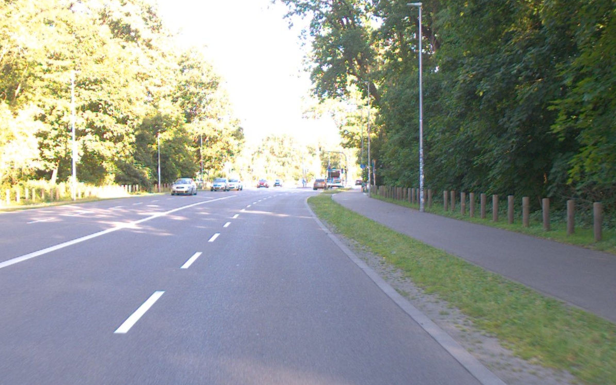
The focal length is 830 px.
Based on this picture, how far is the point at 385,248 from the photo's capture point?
19179 millimetres

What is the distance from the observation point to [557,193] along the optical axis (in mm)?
24148

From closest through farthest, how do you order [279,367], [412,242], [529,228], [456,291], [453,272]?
[279,367], [456,291], [453,272], [412,242], [529,228]

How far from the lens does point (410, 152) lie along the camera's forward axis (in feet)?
142

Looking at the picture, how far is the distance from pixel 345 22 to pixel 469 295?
197 ft

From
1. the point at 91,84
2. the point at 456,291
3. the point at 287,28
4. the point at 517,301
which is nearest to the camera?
the point at 517,301

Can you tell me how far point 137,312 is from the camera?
9.82 meters

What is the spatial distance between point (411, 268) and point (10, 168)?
41.3m

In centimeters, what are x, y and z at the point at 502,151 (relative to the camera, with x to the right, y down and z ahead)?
(577, -117, 2504)

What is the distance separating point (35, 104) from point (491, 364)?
5543 centimetres

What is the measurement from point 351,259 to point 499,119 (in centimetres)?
1271

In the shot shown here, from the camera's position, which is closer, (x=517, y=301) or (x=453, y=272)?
(x=517, y=301)

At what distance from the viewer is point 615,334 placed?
8229 mm

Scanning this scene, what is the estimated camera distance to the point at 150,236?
22.3 meters

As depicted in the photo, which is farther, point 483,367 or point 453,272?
point 453,272

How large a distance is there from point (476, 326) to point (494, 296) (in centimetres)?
192

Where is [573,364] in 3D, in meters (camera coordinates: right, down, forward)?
(2.21, 1.36, 7.08)

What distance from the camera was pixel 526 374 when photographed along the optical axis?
693 centimetres

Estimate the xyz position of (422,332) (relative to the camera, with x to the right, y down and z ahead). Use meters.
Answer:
(1.19, 1.38, 8.78)

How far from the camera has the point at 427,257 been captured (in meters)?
16.5

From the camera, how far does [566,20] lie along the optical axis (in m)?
22.5

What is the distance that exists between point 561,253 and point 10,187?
41.4m

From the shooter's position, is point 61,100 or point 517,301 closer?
point 517,301
